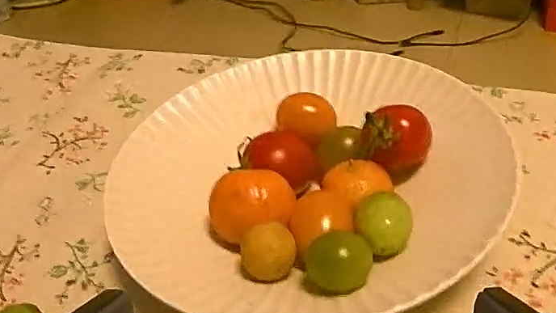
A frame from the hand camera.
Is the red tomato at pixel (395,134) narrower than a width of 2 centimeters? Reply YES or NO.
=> NO
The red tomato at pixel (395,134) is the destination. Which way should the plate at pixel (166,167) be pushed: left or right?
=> right
